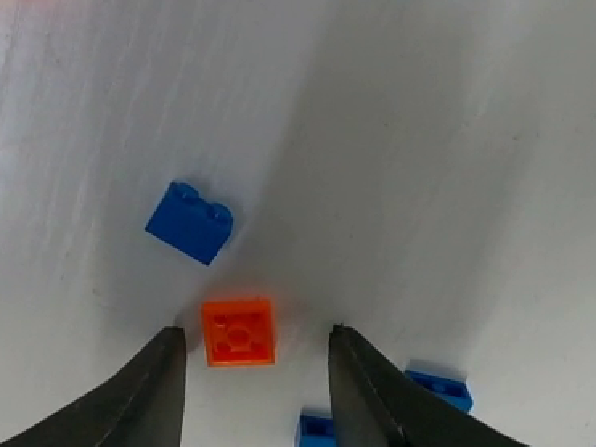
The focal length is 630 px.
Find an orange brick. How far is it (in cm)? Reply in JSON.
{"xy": [238, 330], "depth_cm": 14.7}
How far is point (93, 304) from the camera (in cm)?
14.7
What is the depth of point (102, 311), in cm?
14.8
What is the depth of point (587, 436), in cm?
16.3
